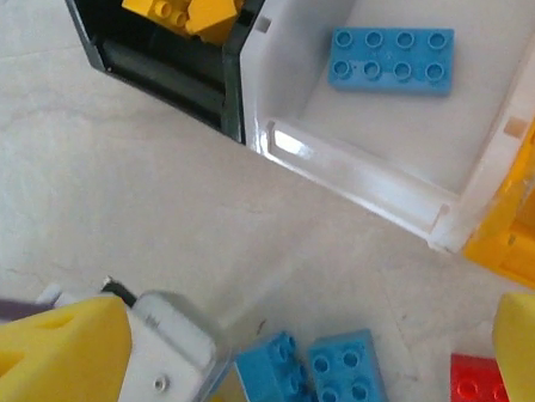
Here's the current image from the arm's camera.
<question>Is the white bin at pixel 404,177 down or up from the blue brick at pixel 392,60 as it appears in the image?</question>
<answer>down</answer>
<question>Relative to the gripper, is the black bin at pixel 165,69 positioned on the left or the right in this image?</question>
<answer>left</answer>
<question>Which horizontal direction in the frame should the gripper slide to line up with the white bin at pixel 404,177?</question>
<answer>right</answer>
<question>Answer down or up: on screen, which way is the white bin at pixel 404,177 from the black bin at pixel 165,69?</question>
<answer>down</answer>
